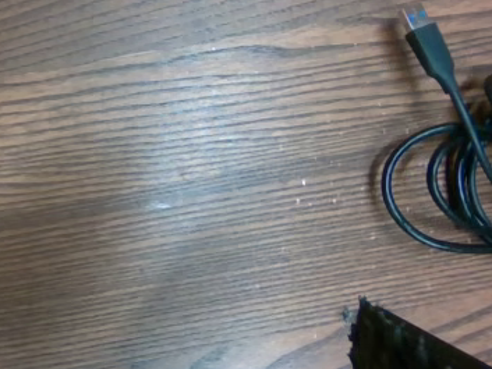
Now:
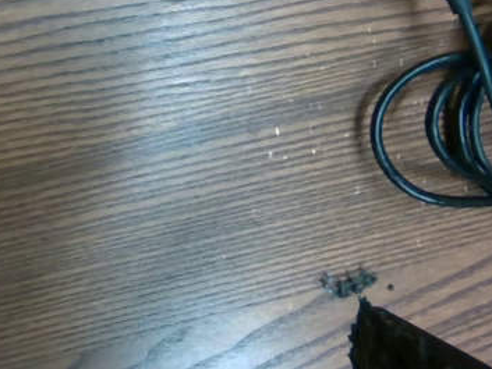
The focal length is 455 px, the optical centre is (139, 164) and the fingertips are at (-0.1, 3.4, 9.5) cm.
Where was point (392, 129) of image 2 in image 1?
[401, 185]
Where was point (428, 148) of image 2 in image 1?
[432, 202]
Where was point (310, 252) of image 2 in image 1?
[332, 288]
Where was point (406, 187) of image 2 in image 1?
[414, 233]
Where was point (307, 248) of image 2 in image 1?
[329, 284]
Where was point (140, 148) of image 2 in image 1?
[190, 190]
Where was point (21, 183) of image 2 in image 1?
[93, 212]
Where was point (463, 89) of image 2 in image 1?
[460, 155]
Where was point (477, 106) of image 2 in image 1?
[472, 169]
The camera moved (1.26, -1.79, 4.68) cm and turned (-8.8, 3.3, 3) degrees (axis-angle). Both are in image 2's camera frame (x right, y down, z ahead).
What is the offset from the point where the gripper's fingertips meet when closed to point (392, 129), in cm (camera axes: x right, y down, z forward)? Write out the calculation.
Same point in image 1: (401, 185)
Lens distortion: small
Corrected for the turn = (401, 185) rotated by (8.8, -3.3, -3) degrees = (368, 103)
Shift in y = 103 - 129 = -26 px
Pixels from centre = 103 - 164 = -61 px
Depth = (focal length × move down - pixels from centre × move ahead) / shift = (455 × (-1.79) - (-61) × 4.68) / (-26) = (-814.45 - (-285.48)) / (-26) = -528.97 / (-26) = 20.3 cm
Right of the camera = (x - centre x) × depth / focal length = (392 - 139) × 20.3 / 455 = 11.3 cm
Down from the camera = (y - centre y) × depth / focal length = (129 - 164) × 20.3 / 455 = -1.6 cm
Offset = (right, down, depth) - fingertips = (11.3, -1.6, 20.3) - (-0.1, 3.4, 9.5) = (11.4, -5.0, 10.8) cm
If I closed now, would that point be between the fingertips? no
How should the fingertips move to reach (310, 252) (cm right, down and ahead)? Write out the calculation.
Same point in image 1: (332, 288)
Lens distortion: small
Corrected for the turn = (332, 288) rotated by (8.8, -3.3, -3) degrees = (301, 205)
Shift in y = 205 - 252 = -47 px
Pixels from centre = 205 - 164 = 41 px
Depth = (focal length × move down - pixels from centre × move ahead) / shift = (455 × (-1.79) - 41 × 4.68) / (-47) = (-814.45 - 191.88) / (-47) = -1006.33 / (-47) = 21.4 cm
Right of the camera = (x - centre x) × depth / focal length = (310 - 139) × 21.4 / 455 = 8.0 cm
Down from the camera = (y - centre y) × depth / focal length = (252 - 164) × 21.4 / 455 = 4.1 cm
Offset = (right, down, depth) - fingertips = (8.0, 4.1, 21.4) - (-0.1, 3.4, 9.5) = (8.1, 0.7, 11.9) cm
If I closed now, would that point be between the fingertips? no
